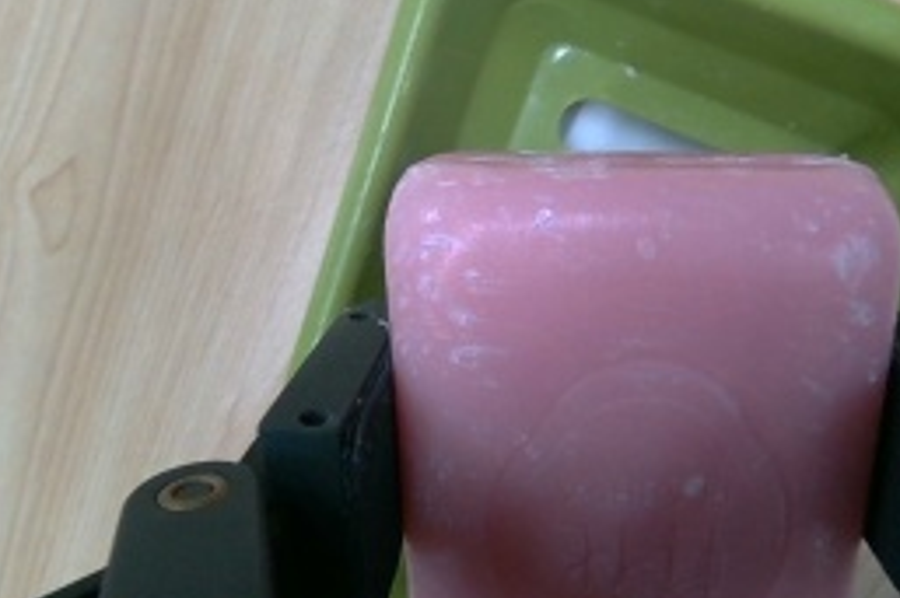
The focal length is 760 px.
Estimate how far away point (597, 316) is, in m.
0.070
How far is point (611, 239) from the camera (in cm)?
6.9
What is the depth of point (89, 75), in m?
0.155
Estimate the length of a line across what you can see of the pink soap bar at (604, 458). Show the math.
Real size ≈ 4.8 cm
Edges: (404, 458), (870, 458)
Size in pixels = 870 − 404 = 466 px
